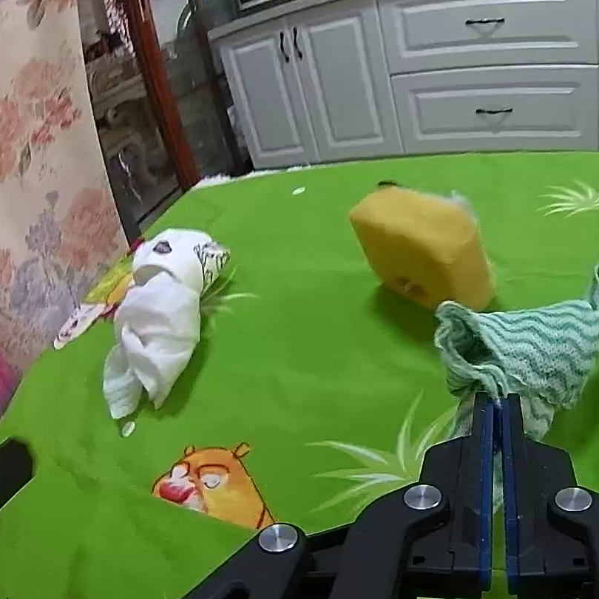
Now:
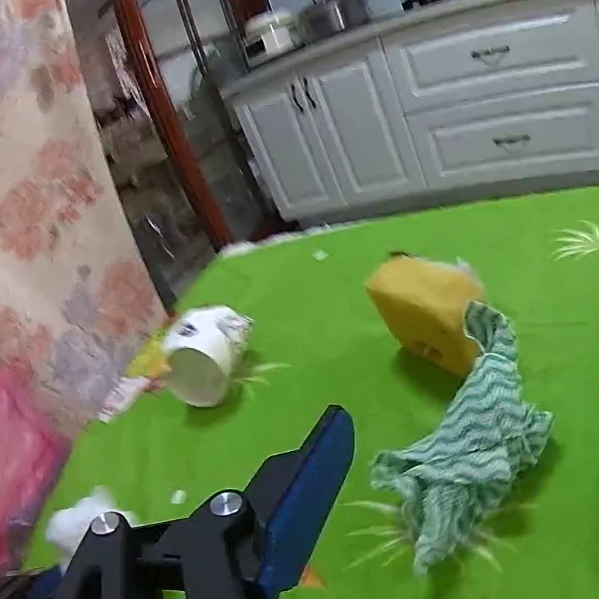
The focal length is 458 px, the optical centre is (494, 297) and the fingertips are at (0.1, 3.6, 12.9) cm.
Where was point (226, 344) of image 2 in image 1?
[198, 269]
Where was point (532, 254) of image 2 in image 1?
[521, 207]
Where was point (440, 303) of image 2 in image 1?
[433, 235]
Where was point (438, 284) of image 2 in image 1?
[431, 216]
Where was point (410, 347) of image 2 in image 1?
[390, 284]
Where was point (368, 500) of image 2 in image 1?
[339, 440]
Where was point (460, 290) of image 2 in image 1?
[455, 225]
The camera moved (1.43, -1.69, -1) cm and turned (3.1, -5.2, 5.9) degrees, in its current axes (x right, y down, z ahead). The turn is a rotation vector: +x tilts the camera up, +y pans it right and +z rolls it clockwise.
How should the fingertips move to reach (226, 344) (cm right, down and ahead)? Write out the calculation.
Match in image 1: (198, 269)
Lens distortion: too large to triangulate
Estimated depth ~ 24.9 cm
Right of the camera ~ -16.7 cm
Down from the camera ~ 3.0 cm
Offset = (right, down, depth) - fingertips = (-16.7, 3.0, 24.9) - (0.1, 3.6, 12.9) = (-16.8, -0.6, 12.0) cm
Would the fingertips close on that exact spot? no
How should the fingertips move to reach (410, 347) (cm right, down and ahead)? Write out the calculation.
Match in image 1: (390, 284)
Lens distortion: small
Without the rotation = (390, 284) rotated by (-3.1, 5.2, -5.9) degrees = (433, 317)
Parallax in y = 317 - 347 = -30 px
Pixels from centre = 317 - 297 = 20 px
Depth = (focal length * move down - pixels from centre * move ahead) / parallax = (458 * (-1.69) - 20 * (-1)) / (-30) = (-774.02 - (-20)) / (-30) = -754.02 / (-30) = 25.1 cm
Right of the camera = (x - centre x) * depth / focal length = (410 - 494) * 25.1 / 458 = -4.6 cm
Down from the camera = (y - centre y) * depth / focal length = (347 - 297) * 25.1 / 458 = 2.7 cm
Offset = (right, down, depth) - fingertips = (-4.6, 2.7, 25.1) - (0.1, 3.6, 12.9) = (-4.7, -0.9, 12.2) cm
Would the fingertips close on that exact spot? no
